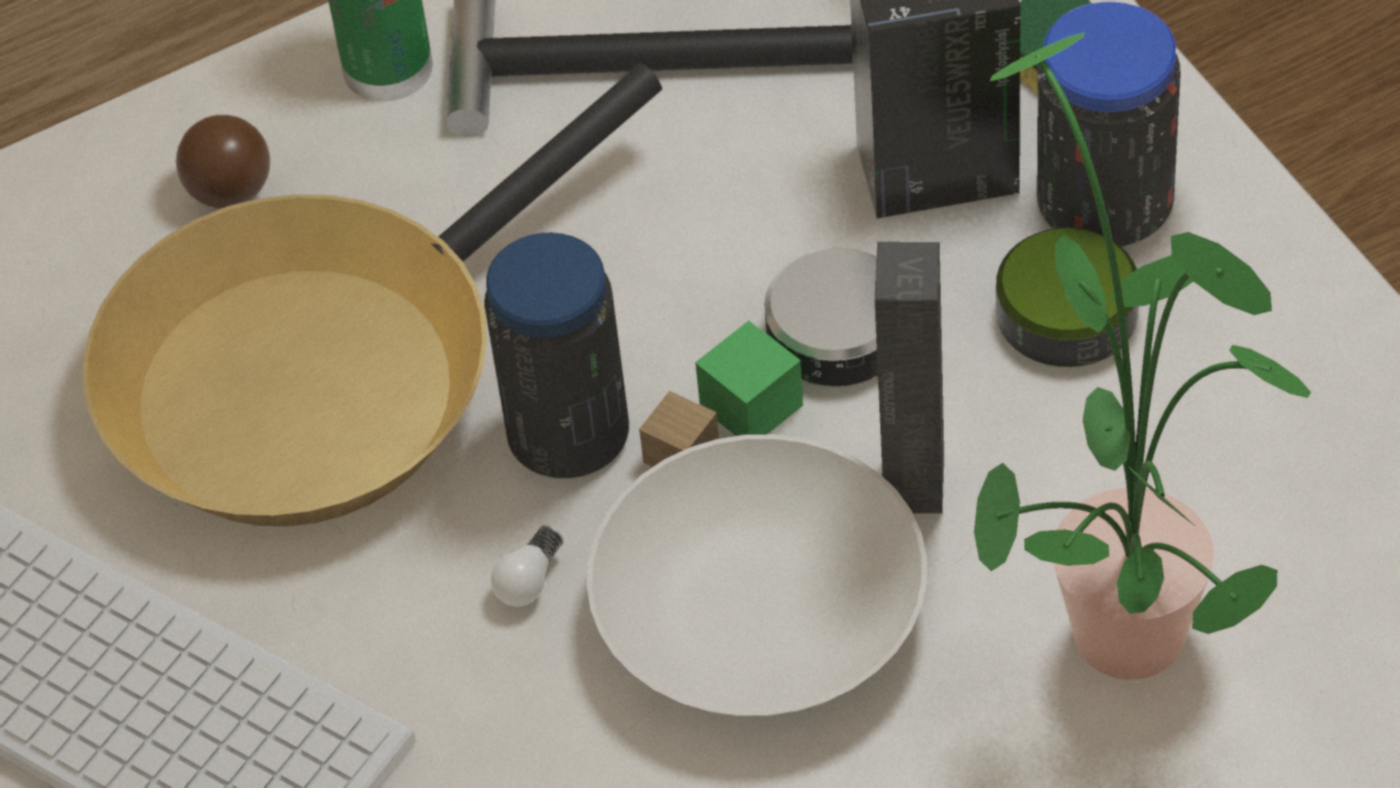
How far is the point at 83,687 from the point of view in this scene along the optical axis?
219.5cm

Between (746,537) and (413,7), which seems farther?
(413,7)

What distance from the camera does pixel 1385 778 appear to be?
2125 millimetres

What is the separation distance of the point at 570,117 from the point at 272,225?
20.8 centimetres

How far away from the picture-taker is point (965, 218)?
7.821 feet

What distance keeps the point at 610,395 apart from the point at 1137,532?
0.33 meters

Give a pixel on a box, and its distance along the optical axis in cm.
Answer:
(910,371), 214.5 cm

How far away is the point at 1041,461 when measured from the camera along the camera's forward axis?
2.27m

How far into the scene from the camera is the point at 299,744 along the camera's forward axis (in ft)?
7.10

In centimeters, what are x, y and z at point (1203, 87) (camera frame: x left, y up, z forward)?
(-31.5, 19.2, 243.6)

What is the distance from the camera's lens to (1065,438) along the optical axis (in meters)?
2.28

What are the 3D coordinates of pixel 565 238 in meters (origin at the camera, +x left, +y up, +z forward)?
(0.076, 0.088, 2.200)

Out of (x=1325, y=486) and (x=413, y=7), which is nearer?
(x=1325, y=486)

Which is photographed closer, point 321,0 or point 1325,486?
point 1325,486

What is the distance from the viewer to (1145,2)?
3.62 m

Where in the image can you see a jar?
(556, 355)

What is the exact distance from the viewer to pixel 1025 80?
2.44 m

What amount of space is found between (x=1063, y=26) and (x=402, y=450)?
0.46 m

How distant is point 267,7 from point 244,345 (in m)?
0.47
